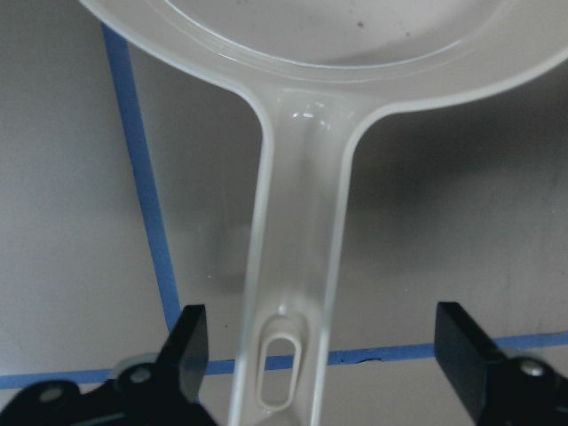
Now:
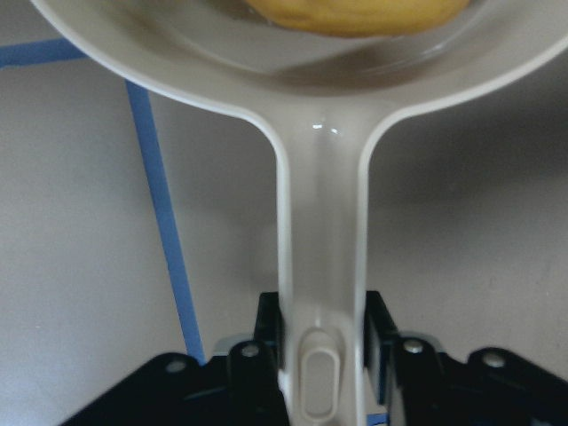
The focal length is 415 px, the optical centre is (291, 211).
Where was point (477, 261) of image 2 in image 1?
[485, 188]
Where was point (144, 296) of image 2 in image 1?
[111, 213]
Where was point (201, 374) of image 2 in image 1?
on the gripper
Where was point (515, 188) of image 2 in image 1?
[529, 102]
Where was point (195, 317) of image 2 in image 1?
[168, 242]
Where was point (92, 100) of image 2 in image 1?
out of view
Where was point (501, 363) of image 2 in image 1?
on the gripper
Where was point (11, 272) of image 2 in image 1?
out of view
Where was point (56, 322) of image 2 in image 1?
[9, 241]
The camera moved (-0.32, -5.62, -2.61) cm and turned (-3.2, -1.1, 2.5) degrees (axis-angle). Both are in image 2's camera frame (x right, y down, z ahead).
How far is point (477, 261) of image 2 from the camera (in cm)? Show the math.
Match in image 1: (485, 188)
Lens distortion: small
With the camera's turn undone = (485, 188) rotated by (3.2, 1.1, -2.5) degrees = (494, 156)
Disparity in y = 156 - 261 = -105 px
Pixels from centre = 156 - 211 = -55 px
Depth = (focal length * move down - pixels from centre * move ahead) / disparity = (415 * (-5.62) - (-55) * (-2.61)) / (-105) = (-2332.3 - 143.55) / (-105) = -2475.85 / (-105) = 23.6 cm
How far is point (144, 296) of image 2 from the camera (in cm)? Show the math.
Match in image 1: (111, 213)
Lens distortion: small
With the camera's turn undone = (111, 213) rotated by (3.2, 1.1, -2.5) degrees = (120, 198)
Disparity in y = 198 - 296 = -98 px
Pixels from centre = 198 - 211 = -13 px
Depth = (focal length * move down - pixels from centre * move ahead) / disparity = (415 * (-5.62) - (-13) * (-2.61)) / (-98) = (-2332.3 - 33.93) / (-98) = -2366.23 / (-98) = 24.1 cm
